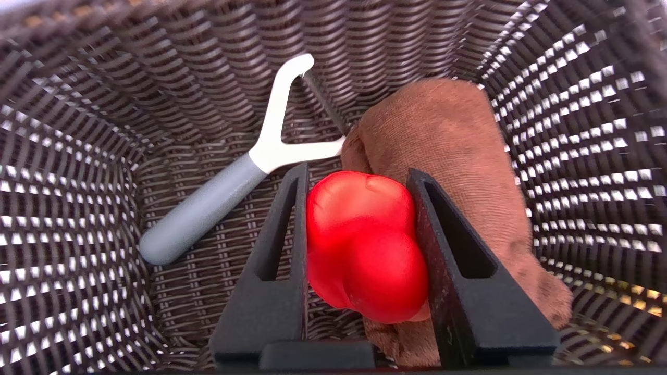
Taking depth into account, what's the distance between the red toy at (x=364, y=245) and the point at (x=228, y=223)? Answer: 5.5 inches
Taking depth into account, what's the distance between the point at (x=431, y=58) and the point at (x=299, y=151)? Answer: 3.9 inches
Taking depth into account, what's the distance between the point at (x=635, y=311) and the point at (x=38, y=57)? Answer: 10.9 inches
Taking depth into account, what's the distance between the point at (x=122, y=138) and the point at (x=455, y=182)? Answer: 7.6 inches
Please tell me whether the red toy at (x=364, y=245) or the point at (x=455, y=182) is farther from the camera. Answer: the point at (x=455, y=182)
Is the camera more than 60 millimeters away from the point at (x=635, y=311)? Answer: yes
